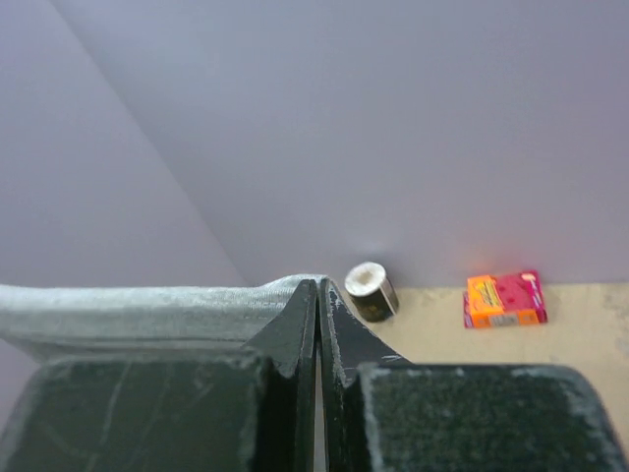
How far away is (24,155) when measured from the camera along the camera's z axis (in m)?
0.70

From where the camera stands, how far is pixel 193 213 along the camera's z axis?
1025 mm

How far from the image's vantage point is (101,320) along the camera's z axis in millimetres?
180

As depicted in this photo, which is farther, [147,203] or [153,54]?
[147,203]

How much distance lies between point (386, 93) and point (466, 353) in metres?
0.51

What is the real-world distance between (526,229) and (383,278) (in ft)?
0.98

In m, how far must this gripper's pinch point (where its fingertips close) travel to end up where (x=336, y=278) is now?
0.87

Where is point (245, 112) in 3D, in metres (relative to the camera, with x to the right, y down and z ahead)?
(-0.156, -0.261, 0.778)

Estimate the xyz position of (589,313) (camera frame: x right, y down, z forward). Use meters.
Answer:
(0.493, 0.132, 0.706)

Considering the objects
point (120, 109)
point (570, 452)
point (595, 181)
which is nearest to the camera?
point (570, 452)

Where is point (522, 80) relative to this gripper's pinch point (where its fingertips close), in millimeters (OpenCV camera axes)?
(299, -259, 421)

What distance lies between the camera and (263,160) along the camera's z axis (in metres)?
0.84

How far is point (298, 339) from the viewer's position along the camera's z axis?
87 millimetres

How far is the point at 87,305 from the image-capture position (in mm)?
176

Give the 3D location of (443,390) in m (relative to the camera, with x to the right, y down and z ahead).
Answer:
(0.010, 0.012, 0.032)

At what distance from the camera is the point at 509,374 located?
0.03 meters

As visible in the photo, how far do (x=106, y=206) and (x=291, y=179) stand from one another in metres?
0.40

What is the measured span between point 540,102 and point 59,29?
2.980 ft

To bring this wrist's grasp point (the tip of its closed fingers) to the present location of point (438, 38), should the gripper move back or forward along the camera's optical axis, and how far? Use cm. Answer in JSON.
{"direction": "forward", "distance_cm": 42.5}

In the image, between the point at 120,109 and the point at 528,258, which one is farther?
the point at 120,109

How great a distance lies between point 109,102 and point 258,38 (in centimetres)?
40.7

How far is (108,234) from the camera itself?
0.82 metres

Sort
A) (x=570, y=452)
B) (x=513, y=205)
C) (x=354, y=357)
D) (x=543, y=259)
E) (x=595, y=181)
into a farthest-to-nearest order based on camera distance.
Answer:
(x=543, y=259) > (x=513, y=205) > (x=595, y=181) > (x=354, y=357) > (x=570, y=452)

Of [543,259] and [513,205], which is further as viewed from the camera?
[543,259]

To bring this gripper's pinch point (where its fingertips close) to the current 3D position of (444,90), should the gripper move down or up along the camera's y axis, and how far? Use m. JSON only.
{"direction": "up", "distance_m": 0.261}

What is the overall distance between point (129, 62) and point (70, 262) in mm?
426

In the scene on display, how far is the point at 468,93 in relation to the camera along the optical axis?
1.999ft
